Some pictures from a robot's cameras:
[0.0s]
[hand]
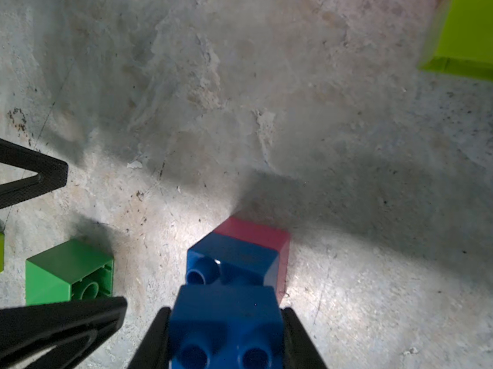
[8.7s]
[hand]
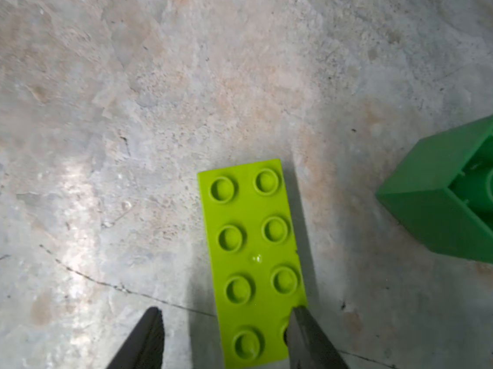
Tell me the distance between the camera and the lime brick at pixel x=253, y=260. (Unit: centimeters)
Approximately 10.7 cm.
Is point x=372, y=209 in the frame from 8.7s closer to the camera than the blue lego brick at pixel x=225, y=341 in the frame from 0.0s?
No.
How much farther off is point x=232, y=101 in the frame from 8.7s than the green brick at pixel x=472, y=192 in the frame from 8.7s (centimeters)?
Approximately 2.6 cm.
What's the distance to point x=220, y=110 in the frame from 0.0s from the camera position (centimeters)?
Approximately 14.3 cm.
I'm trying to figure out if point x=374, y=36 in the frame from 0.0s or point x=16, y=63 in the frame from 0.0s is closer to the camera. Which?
Point x=374, y=36 in the frame from 0.0s.
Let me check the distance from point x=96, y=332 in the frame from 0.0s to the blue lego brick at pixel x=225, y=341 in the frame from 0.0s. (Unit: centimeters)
Approximately 6.0 cm.
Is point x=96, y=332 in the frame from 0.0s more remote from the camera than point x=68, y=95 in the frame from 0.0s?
No.
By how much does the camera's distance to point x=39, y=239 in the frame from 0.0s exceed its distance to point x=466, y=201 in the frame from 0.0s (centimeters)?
Approximately 8.7 cm.
